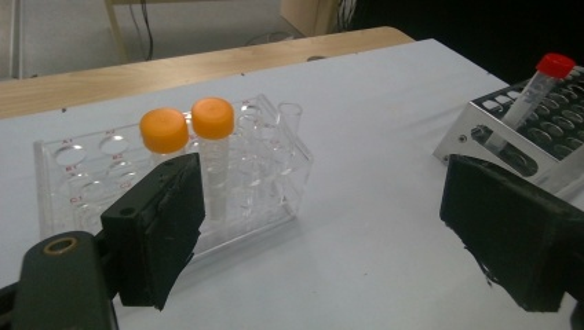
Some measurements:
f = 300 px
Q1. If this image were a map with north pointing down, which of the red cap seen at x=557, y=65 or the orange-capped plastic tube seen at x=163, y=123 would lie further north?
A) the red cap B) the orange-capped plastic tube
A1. B)

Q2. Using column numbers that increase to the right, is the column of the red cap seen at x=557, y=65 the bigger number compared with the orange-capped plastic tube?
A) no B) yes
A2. B)

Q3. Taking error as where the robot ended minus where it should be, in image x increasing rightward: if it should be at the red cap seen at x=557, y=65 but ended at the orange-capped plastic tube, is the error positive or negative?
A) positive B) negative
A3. B)

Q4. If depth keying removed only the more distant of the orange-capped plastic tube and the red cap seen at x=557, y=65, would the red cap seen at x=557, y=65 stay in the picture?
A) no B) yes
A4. A)

